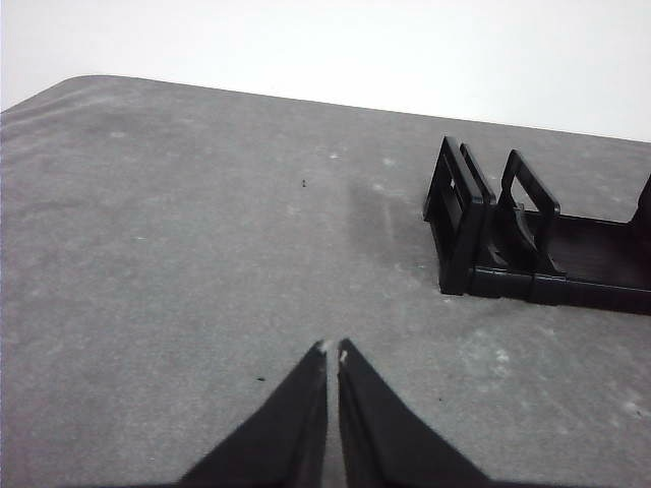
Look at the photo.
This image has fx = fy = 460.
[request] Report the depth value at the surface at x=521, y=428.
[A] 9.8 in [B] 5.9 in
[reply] [A]
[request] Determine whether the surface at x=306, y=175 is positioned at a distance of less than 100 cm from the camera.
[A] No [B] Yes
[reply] [B]
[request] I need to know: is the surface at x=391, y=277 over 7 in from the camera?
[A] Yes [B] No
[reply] [A]
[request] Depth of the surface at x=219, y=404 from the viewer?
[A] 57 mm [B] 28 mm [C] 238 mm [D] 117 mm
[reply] [C]
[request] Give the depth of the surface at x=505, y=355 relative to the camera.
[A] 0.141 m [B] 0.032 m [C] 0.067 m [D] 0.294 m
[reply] [D]
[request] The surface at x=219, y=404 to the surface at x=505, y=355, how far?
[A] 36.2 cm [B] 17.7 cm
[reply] [B]
